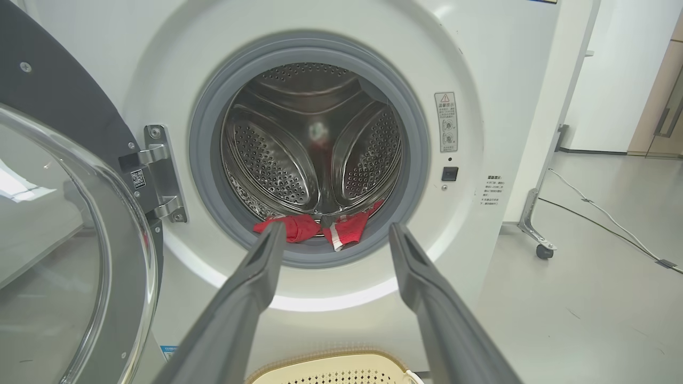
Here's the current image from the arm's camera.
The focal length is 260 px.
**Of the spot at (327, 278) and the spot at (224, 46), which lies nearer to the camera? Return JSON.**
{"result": "spot at (224, 46)"}

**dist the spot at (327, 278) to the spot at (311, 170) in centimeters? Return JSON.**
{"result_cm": 36.2}

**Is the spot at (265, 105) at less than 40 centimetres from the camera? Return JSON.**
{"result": false}

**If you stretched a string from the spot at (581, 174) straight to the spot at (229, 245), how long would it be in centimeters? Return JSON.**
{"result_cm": 291.1}

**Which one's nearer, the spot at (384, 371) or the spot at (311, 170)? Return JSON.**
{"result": "spot at (384, 371)"}

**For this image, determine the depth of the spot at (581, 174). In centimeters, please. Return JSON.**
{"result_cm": 218.8}

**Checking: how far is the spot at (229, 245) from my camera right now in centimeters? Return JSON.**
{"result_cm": 41.6}

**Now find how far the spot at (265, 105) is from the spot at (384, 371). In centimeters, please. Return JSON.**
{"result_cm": 64.4}

